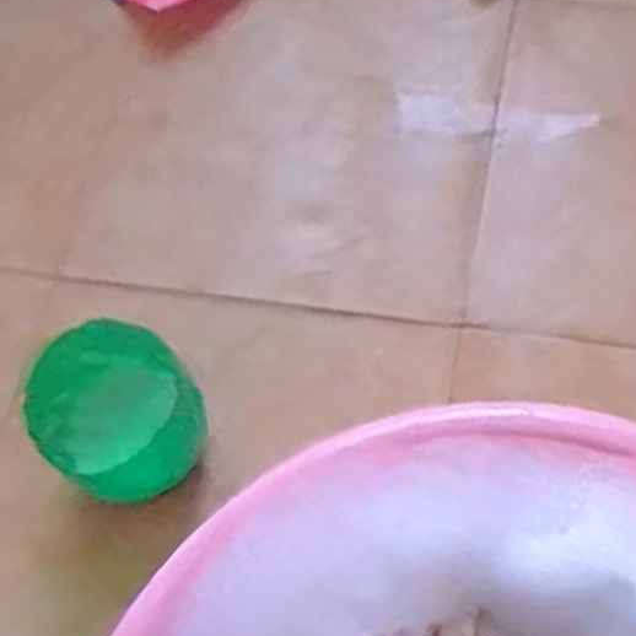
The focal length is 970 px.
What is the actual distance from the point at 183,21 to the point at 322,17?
11.4cm

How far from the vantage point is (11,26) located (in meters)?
0.807

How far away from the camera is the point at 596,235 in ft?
2.130

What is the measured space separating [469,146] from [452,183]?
0.115ft

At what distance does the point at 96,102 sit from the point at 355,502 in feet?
1.462

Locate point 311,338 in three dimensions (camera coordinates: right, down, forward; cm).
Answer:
(-0.4, 1.3, 67.0)

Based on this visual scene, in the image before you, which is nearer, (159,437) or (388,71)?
(159,437)

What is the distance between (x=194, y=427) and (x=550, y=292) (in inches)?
9.82

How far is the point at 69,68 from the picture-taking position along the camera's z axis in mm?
788

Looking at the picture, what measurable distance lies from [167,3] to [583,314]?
1.391 ft

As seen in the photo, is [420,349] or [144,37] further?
[144,37]

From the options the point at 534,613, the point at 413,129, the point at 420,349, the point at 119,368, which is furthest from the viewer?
the point at 413,129

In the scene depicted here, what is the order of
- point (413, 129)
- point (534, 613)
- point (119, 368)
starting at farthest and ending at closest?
point (413, 129)
point (119, 368)
point (534, 613)

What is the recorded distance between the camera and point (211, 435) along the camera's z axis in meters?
0.640

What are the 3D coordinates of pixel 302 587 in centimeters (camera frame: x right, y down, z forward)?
(-0.6, 12.3, 45.6)

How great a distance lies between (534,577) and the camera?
439mm

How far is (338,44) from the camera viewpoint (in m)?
0.769

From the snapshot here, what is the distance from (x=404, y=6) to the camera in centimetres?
78.4

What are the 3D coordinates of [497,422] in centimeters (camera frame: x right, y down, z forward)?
(8.7, 5.1, 46.7)

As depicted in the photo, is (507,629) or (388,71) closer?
(507,629)

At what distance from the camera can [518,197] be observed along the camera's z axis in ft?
2.202

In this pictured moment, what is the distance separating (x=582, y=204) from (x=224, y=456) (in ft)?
0.972

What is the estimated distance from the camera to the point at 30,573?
648 millimetres
